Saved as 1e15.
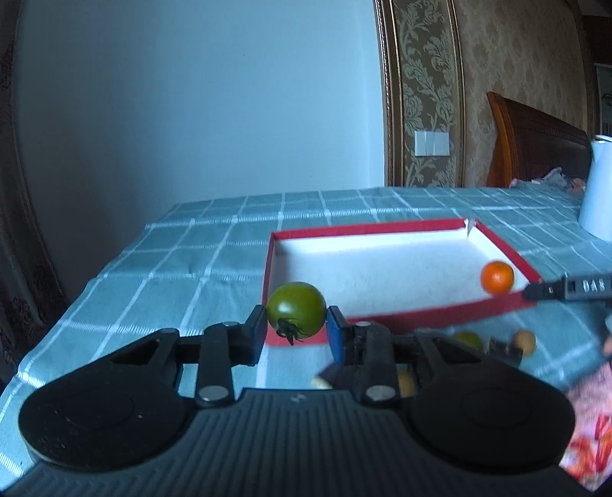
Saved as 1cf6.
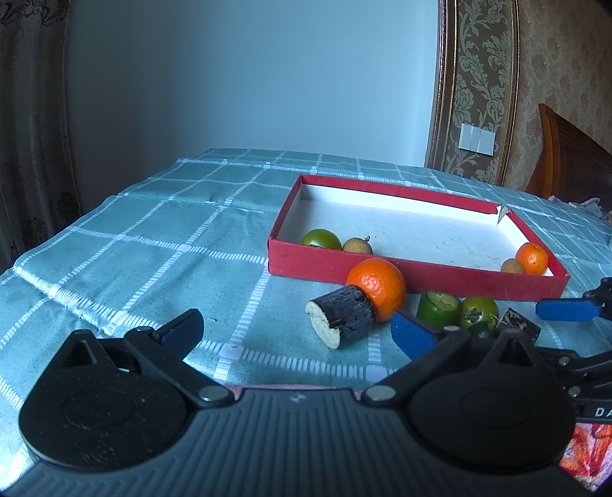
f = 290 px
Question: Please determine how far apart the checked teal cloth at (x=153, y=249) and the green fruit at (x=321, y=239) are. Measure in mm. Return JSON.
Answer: {"value_mm": 167}

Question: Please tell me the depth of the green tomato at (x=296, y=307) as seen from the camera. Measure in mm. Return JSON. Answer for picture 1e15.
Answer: {"value_mm": 145}

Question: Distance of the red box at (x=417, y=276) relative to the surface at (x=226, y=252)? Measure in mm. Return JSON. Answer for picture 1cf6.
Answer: {"value_mm": 173}

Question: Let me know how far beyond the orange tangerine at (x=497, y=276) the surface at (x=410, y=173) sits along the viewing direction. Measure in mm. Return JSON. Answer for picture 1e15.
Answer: {"value_mm": 668}

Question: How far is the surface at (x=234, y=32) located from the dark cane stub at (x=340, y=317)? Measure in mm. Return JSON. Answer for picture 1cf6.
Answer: {"value_mm": 873}

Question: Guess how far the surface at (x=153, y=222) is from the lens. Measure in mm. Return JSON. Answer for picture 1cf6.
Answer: {"value_mm": 311}

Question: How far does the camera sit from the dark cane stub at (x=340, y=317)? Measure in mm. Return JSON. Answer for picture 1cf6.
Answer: {"value_mm": 159}

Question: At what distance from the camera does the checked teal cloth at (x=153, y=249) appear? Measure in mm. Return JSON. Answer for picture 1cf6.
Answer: {"value_mm": 261}

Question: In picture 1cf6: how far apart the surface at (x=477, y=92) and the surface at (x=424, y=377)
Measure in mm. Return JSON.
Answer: {"value_mm": 1047}

